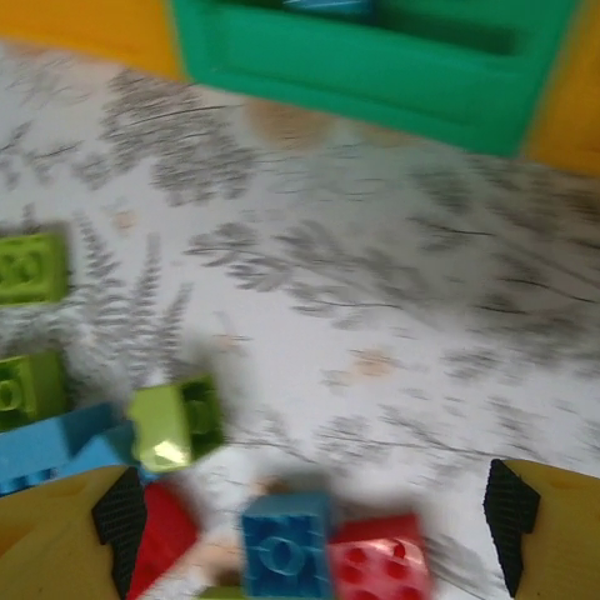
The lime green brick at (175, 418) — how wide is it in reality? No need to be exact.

about 4 cm

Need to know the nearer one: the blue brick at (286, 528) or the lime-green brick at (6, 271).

the blue brick

